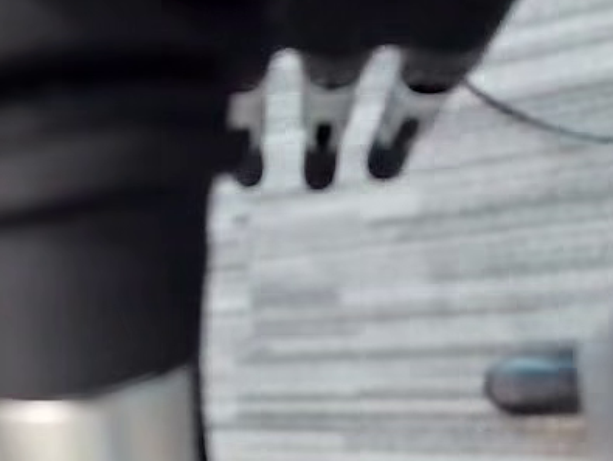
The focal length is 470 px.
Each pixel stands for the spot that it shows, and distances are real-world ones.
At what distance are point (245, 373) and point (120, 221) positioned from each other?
60.5cm

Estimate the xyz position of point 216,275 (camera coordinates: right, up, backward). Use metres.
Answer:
(-0.135, -0.067, -0.690)

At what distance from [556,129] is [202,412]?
2.042 ft

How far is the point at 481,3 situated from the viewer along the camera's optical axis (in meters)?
0.095

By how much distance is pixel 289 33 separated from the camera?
0.093 m

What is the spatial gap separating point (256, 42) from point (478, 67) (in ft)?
2.148

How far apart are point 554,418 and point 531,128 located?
1.103 ft

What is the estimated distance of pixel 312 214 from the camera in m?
0.672

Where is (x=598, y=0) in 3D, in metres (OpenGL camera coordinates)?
(0.345, 0.271, -0.641)

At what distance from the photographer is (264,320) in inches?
25.36

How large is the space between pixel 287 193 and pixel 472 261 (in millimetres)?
265

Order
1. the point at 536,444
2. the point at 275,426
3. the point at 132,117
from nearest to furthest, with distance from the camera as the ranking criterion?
the point at 132,117 → the point at 536,444 → the point at 275,426

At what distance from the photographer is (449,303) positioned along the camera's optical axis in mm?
581

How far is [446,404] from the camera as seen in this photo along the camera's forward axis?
0.549 metres

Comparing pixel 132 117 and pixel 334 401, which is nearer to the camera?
pixel 132 117

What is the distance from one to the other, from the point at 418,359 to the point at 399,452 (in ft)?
0.369

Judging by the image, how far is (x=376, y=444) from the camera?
21.85 inches

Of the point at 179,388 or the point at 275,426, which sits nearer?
the point at 179,388

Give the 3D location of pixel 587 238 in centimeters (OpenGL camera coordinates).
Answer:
(30.7, -1.2, -56.2)

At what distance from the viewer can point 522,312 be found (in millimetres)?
556

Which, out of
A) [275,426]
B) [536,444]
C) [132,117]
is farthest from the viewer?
[275,426]

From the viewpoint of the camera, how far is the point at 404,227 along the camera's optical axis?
626mm

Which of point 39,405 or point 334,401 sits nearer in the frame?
point 39,405
